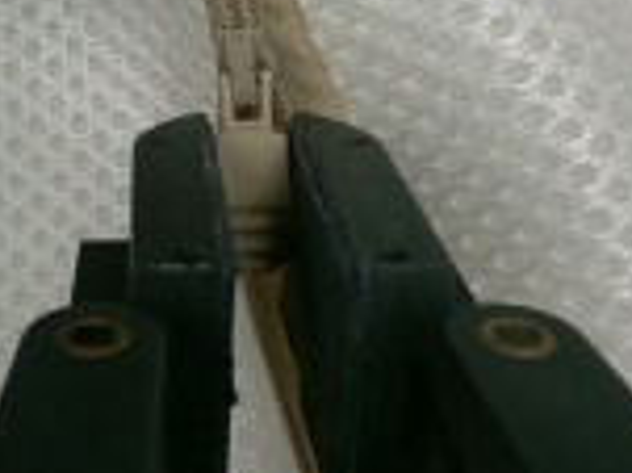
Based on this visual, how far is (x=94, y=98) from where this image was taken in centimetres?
12.1

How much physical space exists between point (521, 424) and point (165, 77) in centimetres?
7.5

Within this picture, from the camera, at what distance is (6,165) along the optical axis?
12.1 centimetres

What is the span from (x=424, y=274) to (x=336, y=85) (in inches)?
1.61

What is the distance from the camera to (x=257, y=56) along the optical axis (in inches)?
4.01

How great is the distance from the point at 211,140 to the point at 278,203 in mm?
10

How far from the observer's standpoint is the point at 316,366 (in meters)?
0.089

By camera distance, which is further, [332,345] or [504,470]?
[332,345]

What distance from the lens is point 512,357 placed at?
0.070 m

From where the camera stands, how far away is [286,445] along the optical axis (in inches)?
4.08

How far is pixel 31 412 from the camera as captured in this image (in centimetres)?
6.0

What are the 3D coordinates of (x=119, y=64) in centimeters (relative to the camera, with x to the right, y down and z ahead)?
(-2.7, -2.4, 12.2)

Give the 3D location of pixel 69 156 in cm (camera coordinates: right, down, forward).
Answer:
(-3.4, -1.1, 12.0)

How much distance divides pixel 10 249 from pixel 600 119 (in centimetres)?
7.9

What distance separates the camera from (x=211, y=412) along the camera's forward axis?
77 mm

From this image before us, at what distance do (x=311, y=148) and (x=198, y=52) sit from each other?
0.032 m

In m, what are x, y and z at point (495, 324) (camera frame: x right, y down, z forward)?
(0.013, 0.006, 0.073)

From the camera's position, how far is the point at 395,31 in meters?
0.105
